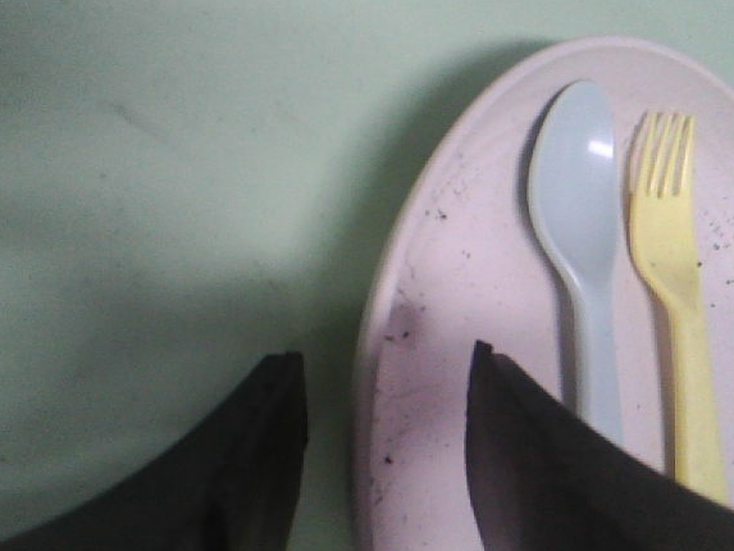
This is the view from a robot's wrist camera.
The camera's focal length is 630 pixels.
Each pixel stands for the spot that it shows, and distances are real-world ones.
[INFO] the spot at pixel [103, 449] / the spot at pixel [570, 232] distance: 12 cm
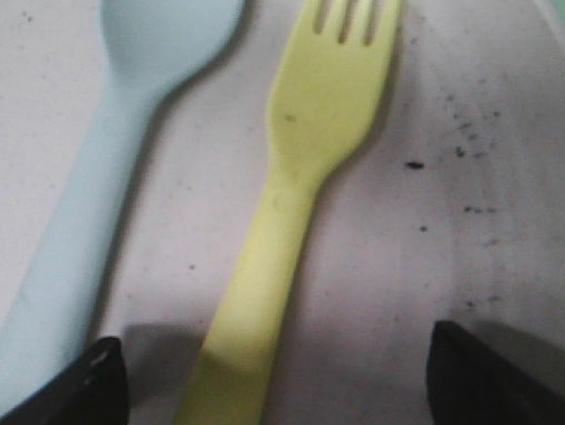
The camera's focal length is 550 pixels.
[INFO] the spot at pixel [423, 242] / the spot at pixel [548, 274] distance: 3 cm
